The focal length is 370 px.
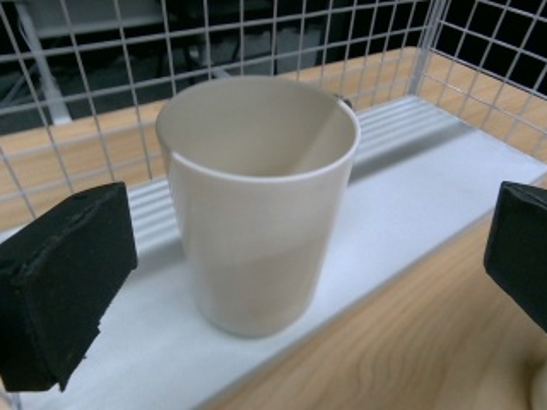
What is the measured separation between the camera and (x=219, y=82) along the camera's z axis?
0.497ft

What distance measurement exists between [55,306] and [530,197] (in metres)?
0.090

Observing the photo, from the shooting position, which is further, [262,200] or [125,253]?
[262,200]

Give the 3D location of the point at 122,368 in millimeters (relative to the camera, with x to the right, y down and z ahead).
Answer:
(-66, 72, 164)

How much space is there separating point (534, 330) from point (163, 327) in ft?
0.662

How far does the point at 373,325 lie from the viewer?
0.202m

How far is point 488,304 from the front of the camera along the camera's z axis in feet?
0.704

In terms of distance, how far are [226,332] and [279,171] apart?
3.20 inches

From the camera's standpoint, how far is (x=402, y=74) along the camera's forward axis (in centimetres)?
47.9

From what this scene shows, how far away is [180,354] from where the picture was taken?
0.169 m

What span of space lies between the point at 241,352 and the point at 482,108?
0.403 m

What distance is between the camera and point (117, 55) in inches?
75.75

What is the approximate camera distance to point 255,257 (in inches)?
5.24

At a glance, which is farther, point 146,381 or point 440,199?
point 440,199

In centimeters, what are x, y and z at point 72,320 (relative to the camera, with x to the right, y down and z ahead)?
(-3.5, 2.0, 6.6)

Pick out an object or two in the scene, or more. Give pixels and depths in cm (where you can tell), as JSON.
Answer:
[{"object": "empty cream paper cup", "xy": [258, 205], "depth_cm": 11.5}, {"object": "white wire rack", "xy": [435, 171]}]

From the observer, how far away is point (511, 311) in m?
0.212

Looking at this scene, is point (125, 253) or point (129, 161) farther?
point (129, 161)
